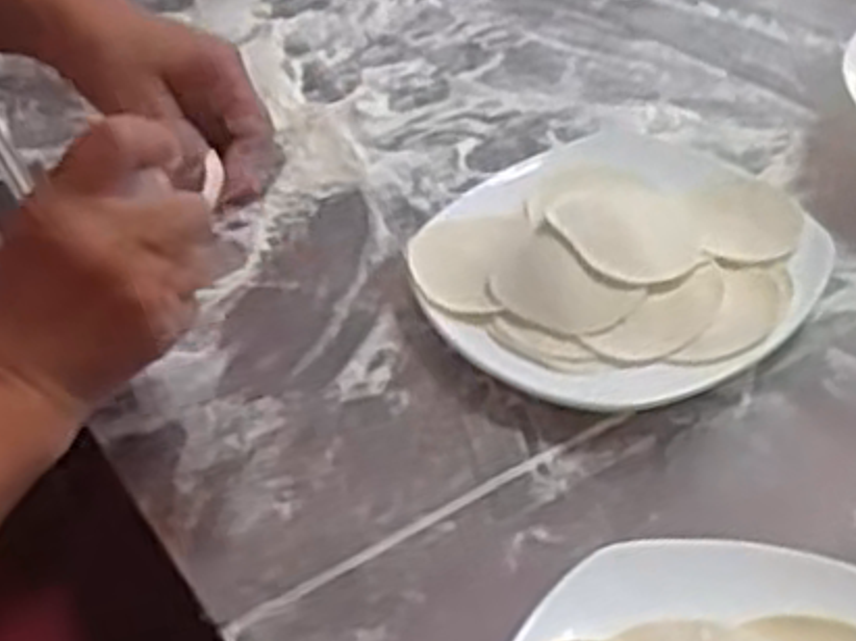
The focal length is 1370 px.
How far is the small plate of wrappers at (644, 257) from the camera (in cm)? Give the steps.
Edge pixels: (404, 263), (833, 263)
True size ≈ 20.4 cm
Size in the image = 833 - 404 = 429 px
Distance from the camera = focal length * true size / size in the image = 1370 * 20.4 / 429 = 65.1 cm
